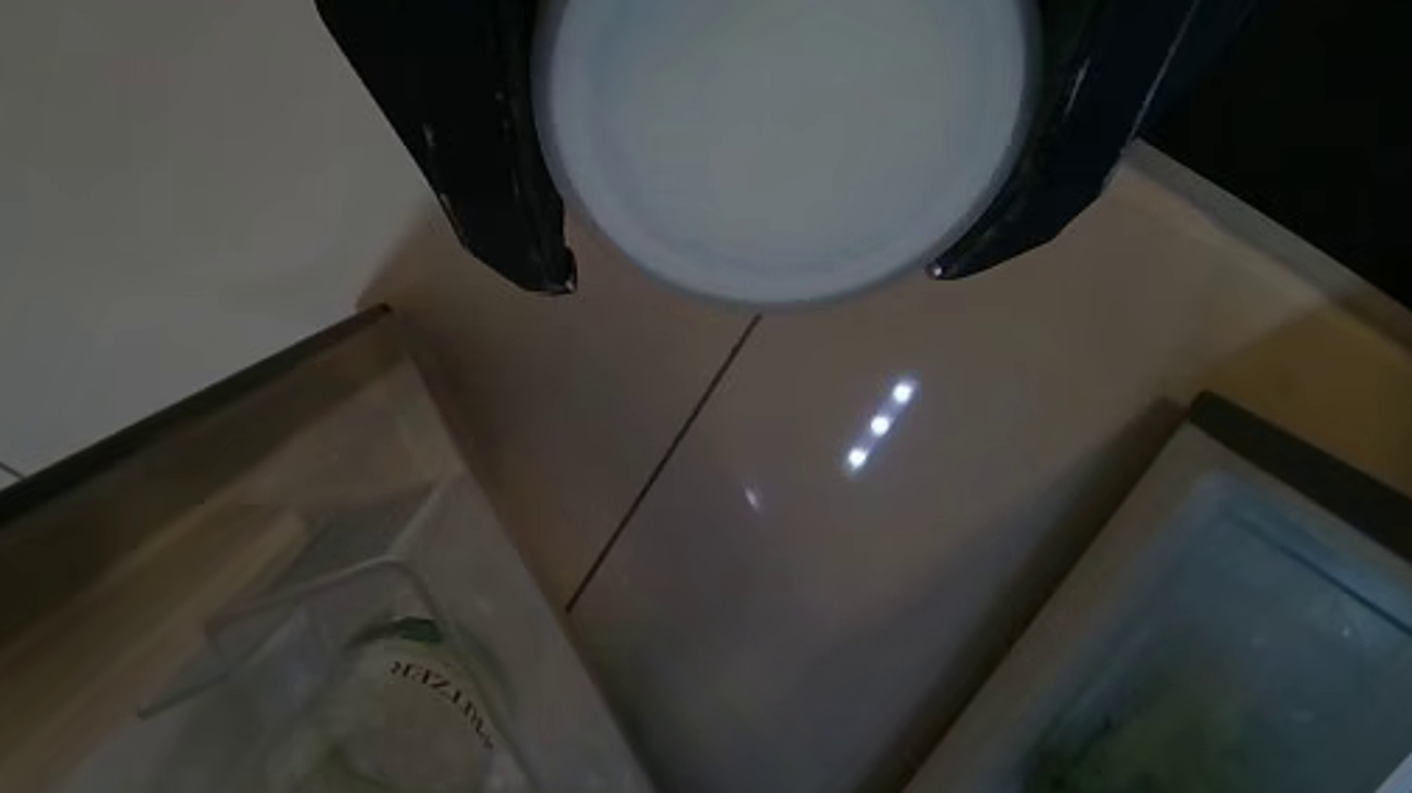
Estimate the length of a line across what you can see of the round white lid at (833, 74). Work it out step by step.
Actual span: about 3.3 cm
Opposite edges: (539, 74), (1032, 74)
Apparent span = 1032 - 539 = 493 px
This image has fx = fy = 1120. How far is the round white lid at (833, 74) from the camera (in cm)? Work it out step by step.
Depth = focal length * actual span / apparent span = 1120 * 3.3 / 493 = 7.5 cm
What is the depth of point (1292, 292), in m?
0.731
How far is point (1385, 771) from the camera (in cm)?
46.0
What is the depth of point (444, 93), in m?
0.075
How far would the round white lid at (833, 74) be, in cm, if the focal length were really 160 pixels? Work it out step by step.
Depth = focal length * actual span / apparent span = 160 * 3.3 / 493 = 1.1 cm
